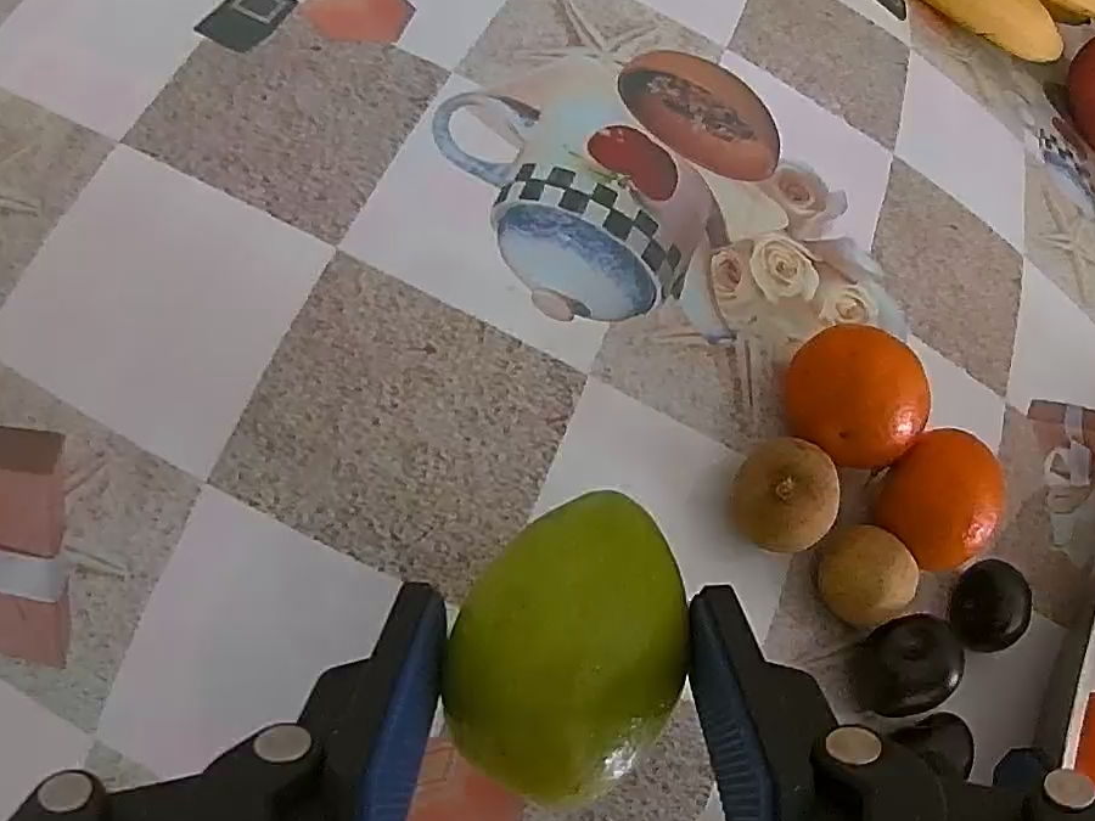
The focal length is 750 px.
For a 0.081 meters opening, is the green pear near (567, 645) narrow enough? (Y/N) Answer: Y.
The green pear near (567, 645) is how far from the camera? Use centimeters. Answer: 10.4 centimeters.
